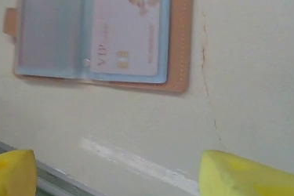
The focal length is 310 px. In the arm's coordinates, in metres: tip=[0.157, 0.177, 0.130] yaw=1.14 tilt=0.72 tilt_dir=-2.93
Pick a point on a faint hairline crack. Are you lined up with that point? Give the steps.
Faint hairline crack: at (205, 44)
Where the gripper would land if lowered vertically: (203, 122)
Offset right in the picture ≈ 0.002 m
Offset up in the picture ≈ 0.050 m
Picture right, in the arm's axes = (cos(yaw), sin(yaw)) = (cos(1.14), sin(1.14)) = (0.418, 0.909)
Picture up, in the arm's axes = (-sin(yaw), cos(yaw)) = (-0.909, 0.418)
Move = offset right * picture right + offset up * picture up = 0.002 * (0.418, 0.909) + 0.050 * (-0.909, 0.418) = (-0.045, 0.023) m
Goal = tip + move = (0.157, 0.177) + (-0.045, 0.023) = (0.112, 0.200) m
Distance to move = sqrt((-0.045)^2 + 0.023^2) = 0.051 m
Lined up (within 0.02 m)? 0.051 >= 0.02, so no
